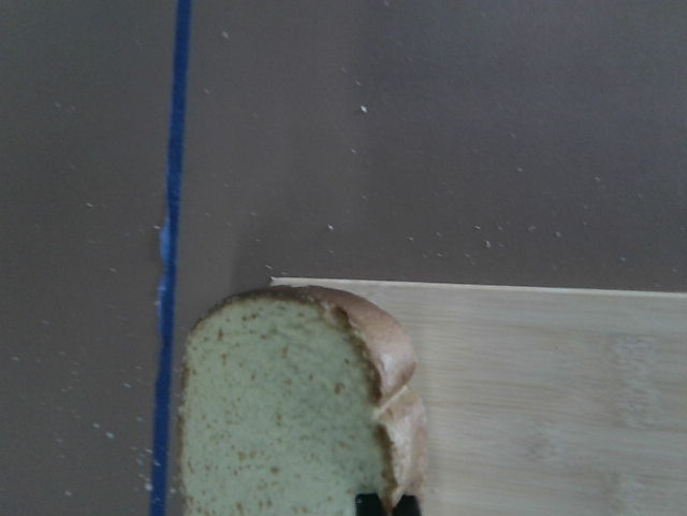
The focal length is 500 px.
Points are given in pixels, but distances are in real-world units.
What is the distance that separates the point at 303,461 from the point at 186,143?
21.6 centimetres

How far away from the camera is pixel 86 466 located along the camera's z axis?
1.021 ft

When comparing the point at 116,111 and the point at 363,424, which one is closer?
the point at 363,424

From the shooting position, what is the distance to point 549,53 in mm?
245

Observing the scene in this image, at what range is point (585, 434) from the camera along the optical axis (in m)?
0.217

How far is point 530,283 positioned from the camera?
0.243 m

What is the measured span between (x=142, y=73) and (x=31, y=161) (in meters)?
0.101

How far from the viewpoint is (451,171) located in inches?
10.09

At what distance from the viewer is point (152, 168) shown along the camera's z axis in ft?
1.008

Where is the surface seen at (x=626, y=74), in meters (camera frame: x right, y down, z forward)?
(0.134, -0.086, 0.235)

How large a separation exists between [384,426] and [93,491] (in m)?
0.256

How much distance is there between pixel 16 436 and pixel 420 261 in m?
0.291

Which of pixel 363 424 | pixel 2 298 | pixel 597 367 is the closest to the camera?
pixel 363 424

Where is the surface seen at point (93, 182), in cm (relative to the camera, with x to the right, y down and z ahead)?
(-16.1, -4.8, 31.9)

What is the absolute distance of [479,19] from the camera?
0.255 m

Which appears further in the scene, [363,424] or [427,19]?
[427,19]

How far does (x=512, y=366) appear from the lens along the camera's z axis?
0.747 feet

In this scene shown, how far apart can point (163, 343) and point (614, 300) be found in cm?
24.4

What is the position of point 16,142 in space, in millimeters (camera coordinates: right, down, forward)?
(-225, -78, 340)

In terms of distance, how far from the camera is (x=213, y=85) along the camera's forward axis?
0.298m

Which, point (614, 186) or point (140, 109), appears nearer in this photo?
point (614, 186)

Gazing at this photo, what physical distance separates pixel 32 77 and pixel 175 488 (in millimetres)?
287

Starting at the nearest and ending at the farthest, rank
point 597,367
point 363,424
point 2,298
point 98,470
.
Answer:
point 363,424, point 597,367, point 98,470, point 2,298
